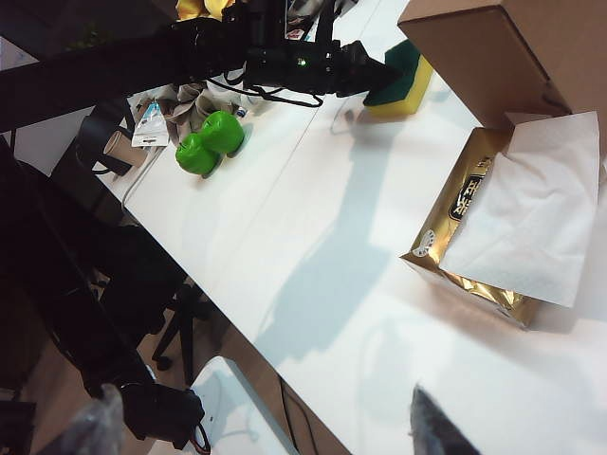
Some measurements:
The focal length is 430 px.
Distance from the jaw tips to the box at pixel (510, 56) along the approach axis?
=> roughly 22.9 cm
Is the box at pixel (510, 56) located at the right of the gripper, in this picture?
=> yes
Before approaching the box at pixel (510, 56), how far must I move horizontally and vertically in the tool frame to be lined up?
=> 13.1 cm right / 3.0 cm up
